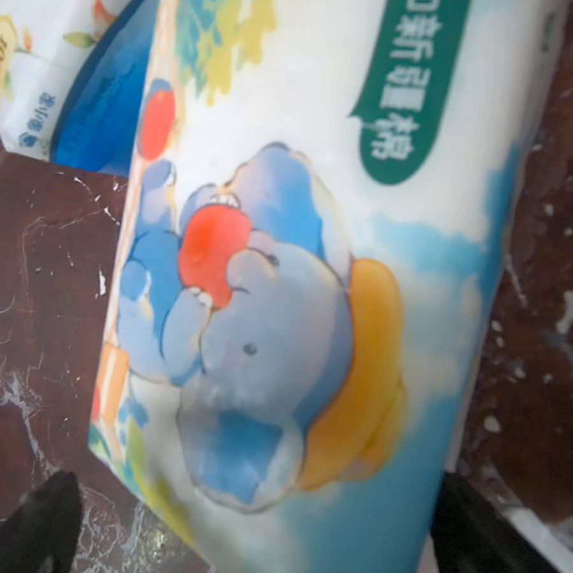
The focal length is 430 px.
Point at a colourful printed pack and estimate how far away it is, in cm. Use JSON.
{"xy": [364, 6], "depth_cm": 7.7}
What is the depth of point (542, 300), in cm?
11.0
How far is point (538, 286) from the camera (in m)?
0.111
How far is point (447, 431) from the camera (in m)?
0.075
